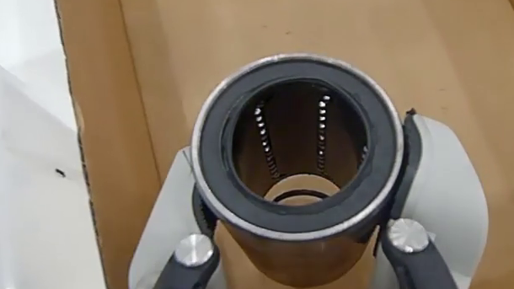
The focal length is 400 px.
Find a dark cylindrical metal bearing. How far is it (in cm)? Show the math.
Pixel: (294, 226)
Edges: (225, 224), (387, 95)
Size in the image = √((387 - 225)² + (224 - 95)²) = 207 px
Physical size ≈ 5.3 cm
Depth = focal length × physical size / size in the image = 400 × 5.3 / 207 = 10.2 cm
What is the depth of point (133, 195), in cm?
15.6
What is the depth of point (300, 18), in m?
0.212
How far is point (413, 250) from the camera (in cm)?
8.5
